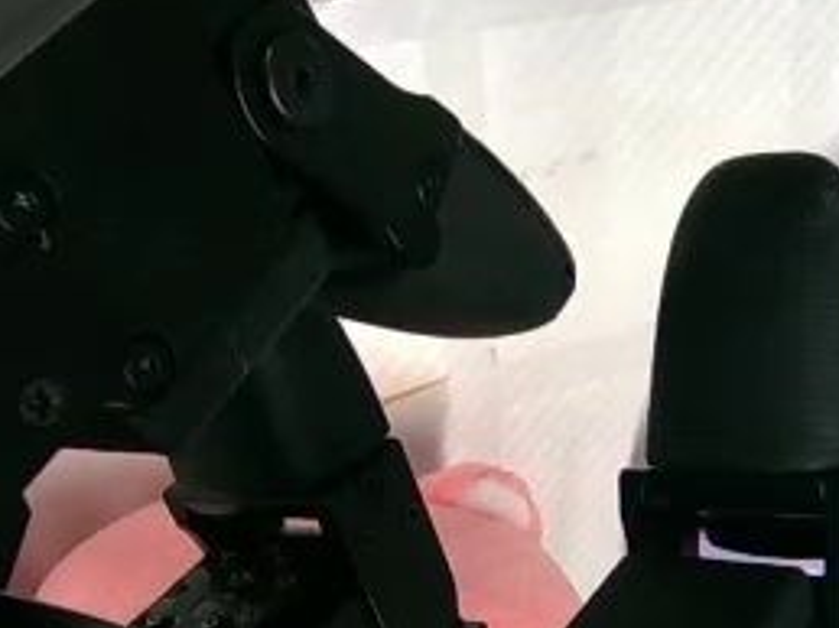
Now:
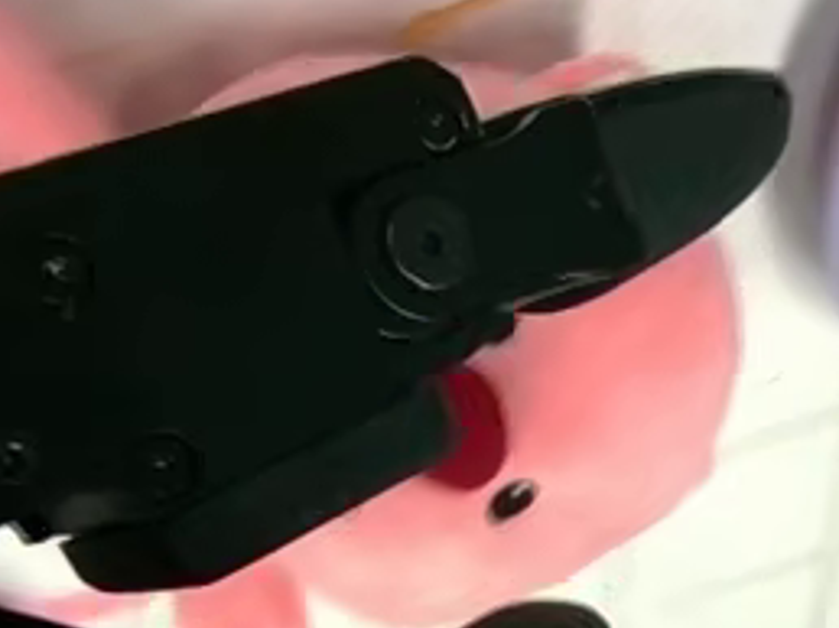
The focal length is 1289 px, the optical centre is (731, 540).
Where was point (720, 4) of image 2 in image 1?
[574, 402]
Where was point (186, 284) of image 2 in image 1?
on the gripper
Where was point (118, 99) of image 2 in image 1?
out of view
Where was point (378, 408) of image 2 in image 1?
on the gripper
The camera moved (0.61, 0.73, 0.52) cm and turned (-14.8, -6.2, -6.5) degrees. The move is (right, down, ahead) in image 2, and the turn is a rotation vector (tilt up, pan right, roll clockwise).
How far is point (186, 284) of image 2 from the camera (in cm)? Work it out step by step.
In image 1: it moves with the camera, so can't triangulate
Depth by eye ≈ 7.7 cm
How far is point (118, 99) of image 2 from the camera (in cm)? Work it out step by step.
In image 1: out of view, so can't triangulate
Depth by eye ≈ 26.5 cm
